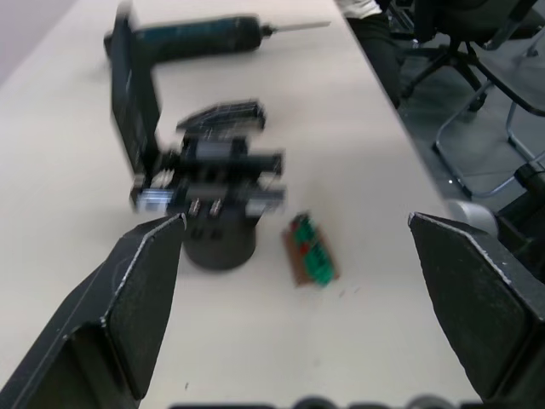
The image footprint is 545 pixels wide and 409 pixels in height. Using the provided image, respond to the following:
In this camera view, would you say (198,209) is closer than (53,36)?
Yes

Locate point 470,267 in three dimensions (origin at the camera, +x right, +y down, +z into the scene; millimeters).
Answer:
(43, 14, 72)

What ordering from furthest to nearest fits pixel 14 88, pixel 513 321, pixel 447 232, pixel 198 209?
pixel 14 88 → pixel 198 209 → pixel 447 232 → pixel 513 321

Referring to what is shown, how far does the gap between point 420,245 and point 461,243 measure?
0.022m

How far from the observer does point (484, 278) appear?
0.068 meters

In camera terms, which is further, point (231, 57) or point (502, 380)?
point (231, 57)

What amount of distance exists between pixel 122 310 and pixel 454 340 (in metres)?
0.075

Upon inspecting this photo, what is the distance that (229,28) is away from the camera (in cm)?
37.6

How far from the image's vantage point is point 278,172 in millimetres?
191

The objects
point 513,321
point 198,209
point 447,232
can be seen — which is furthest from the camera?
point 198,209

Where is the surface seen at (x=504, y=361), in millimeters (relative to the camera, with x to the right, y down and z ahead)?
(44, 30, 62)

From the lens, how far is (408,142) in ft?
1.031

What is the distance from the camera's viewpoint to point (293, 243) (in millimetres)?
225

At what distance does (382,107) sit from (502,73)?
3.428ft

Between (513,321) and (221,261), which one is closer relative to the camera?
(513,321)

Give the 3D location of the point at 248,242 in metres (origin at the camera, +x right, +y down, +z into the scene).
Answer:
(-0.015, 0.025, 0.211)

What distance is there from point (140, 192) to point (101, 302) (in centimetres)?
12.1

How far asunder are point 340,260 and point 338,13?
1.545 ft

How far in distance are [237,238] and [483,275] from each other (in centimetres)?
14.4

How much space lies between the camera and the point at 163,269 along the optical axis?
0.273ft

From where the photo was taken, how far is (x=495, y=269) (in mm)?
65

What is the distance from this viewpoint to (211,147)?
0.619 feet

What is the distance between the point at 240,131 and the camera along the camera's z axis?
0.302 m
